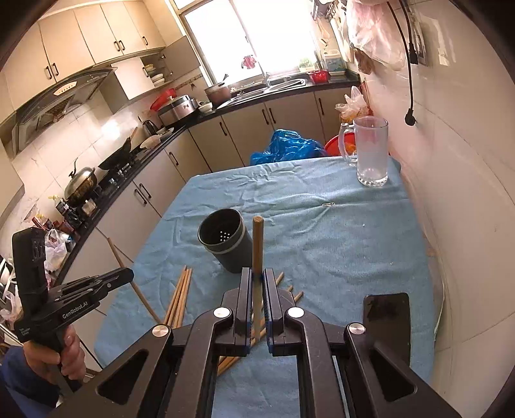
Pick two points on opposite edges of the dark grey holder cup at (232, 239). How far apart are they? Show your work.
True size ≈ 7.2 cm
Endpoints: (209, 252), (247, 231)
Apparent size = √((247 − 209)² + (252 − 231)²) = 43 px
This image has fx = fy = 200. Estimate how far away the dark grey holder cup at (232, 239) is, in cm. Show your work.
Depth = focal length × true size / apparent size = 200 × 7.2 / 43 = 33.5 cm
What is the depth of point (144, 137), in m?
1.621
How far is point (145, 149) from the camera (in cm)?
137.8
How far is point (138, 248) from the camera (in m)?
1.106
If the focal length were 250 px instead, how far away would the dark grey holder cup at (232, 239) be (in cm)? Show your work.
Depth = focal length × true size / apparent size = 250 × 7.2 / 43 = 41.9 cm
